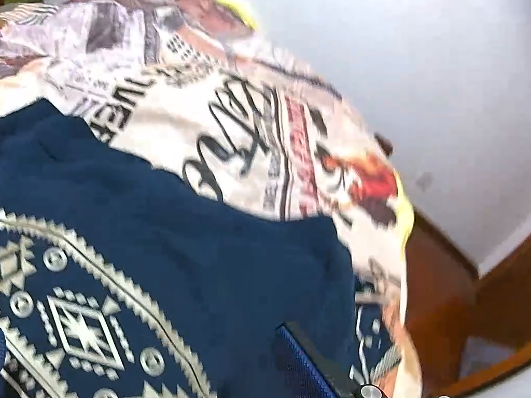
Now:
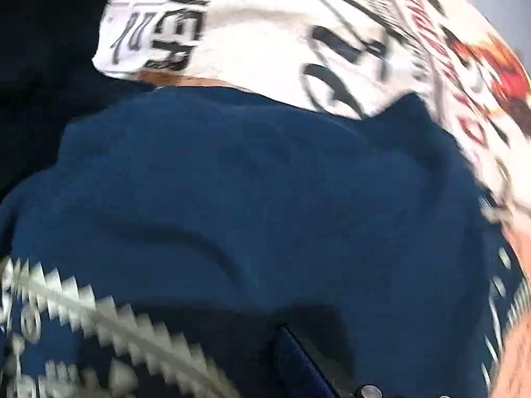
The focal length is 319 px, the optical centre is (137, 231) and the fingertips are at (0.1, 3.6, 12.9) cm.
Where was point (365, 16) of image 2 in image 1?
[244, 131]
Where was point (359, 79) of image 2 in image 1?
[224, 173]
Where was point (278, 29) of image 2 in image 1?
[176, 133]
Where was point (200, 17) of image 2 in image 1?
[128, 113]
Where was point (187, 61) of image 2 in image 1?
[110, 142]
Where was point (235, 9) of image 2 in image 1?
[153, 113]
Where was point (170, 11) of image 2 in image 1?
[109, 103]
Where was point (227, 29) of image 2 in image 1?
[142, 126]
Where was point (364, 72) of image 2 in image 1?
[229, 169]
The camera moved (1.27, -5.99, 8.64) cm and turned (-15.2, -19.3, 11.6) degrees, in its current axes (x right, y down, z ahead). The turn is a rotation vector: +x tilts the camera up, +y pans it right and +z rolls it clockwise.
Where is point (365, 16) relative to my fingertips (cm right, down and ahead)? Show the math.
In image 1: (244, 131)
Lens distortion: too large to triangulate
Depth by eye ~ 15.0 cm
Right of the camera ~ 17.2 cm
Down from the camera ~ -16.2 cm
From the fingertips = (right, down, depth) - fingertips = (17.2, -16.2, 15.0) - (0.1, 3.6, 12.9) = (17.1, -19.8, 2.1) cm
If I closed now, would that point be between the fingertips? no
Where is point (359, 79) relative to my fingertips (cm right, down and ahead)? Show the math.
In image 1: (224, 173)
Lens distortion: too large to triangulate
Depth by eye ~ 16.4 cm
Right of the camera ~ 15.6 cm
Down from the camera ~ -10.7 cm
From the fingertips = (right, down, depth) - fingertips = (15.6, -10.7, 16.4) - (0.1, 3.6, 12.9) = (15.5, -14.3, 3.5) cm
If I closed now, would that point be between the fingertips? no
